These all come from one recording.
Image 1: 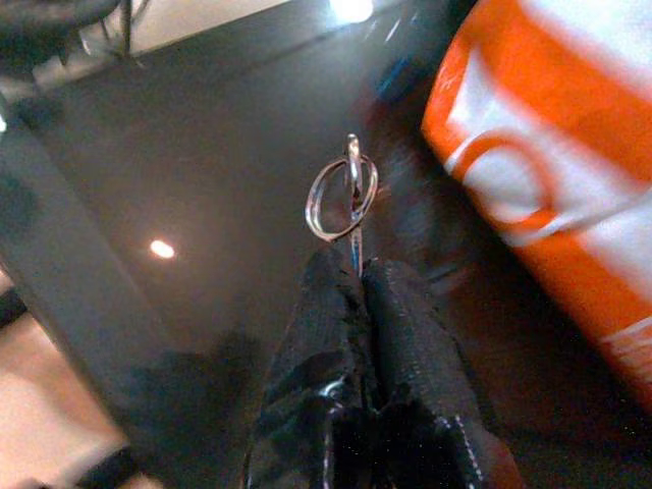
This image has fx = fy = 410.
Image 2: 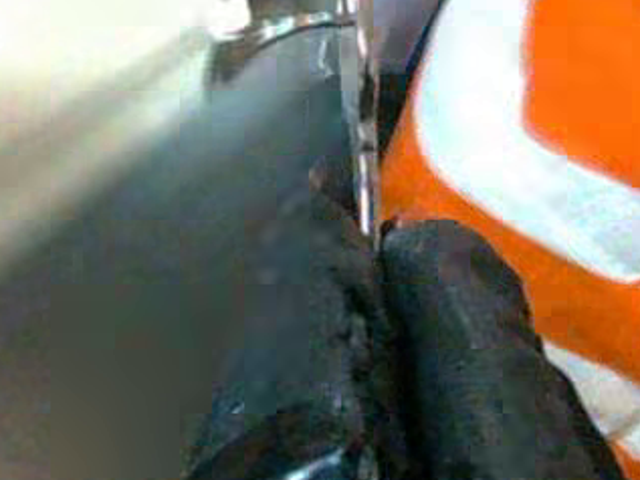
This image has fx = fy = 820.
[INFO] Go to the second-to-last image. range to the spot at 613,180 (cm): 16.4
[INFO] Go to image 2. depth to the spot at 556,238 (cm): 23.9
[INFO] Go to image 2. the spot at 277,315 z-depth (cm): 6.9
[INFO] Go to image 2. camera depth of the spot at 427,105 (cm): 27.1
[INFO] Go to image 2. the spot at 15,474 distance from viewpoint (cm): 25.0
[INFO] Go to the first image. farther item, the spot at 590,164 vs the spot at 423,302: spot at 590,164
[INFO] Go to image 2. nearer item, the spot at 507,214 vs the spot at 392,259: spot at 392,259
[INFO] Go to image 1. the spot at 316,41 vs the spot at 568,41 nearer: spot at 568,41
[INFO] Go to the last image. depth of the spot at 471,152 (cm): 25.4
